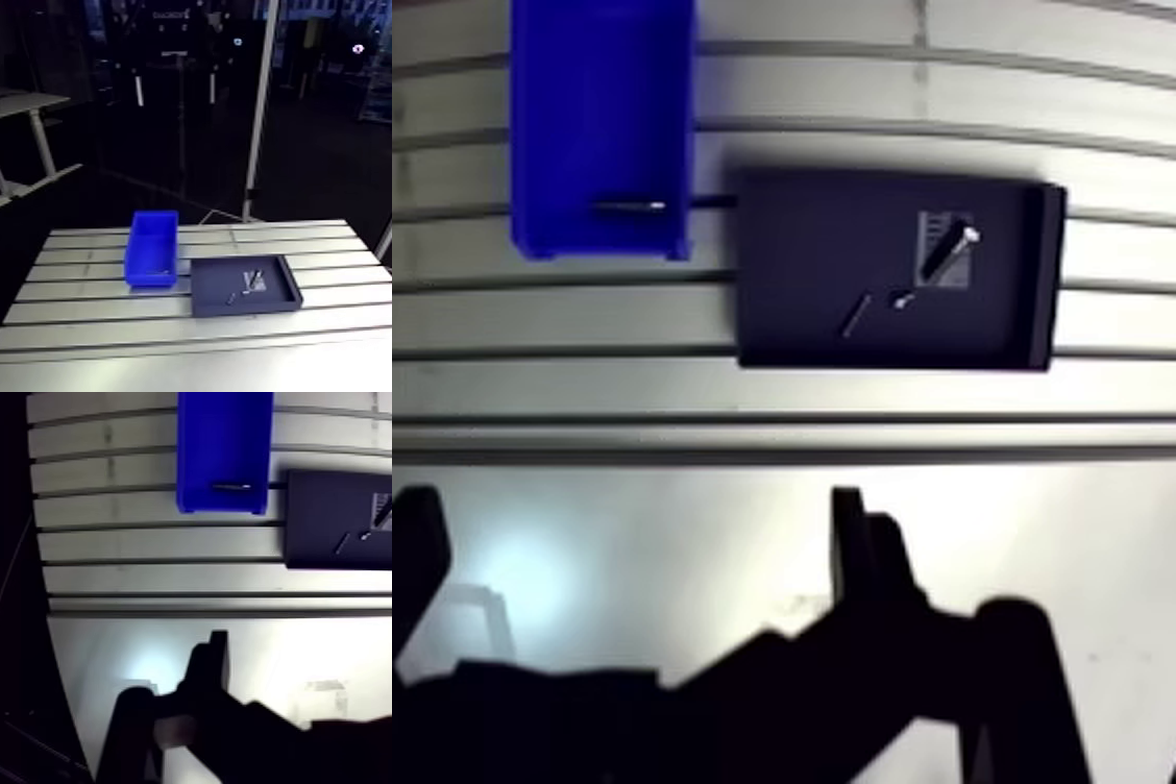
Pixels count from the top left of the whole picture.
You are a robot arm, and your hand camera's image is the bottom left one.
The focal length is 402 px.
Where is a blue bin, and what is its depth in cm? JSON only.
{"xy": [194, 456], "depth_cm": 47.6}
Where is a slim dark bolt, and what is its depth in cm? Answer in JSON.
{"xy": [232, 487], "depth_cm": 49.0}
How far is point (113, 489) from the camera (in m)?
0.498
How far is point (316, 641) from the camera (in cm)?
57.1
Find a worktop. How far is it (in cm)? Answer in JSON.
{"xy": [129, 559], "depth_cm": 53.4}
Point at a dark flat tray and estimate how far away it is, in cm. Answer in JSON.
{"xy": [317, 506], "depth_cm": 50.7}
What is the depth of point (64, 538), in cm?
51.3
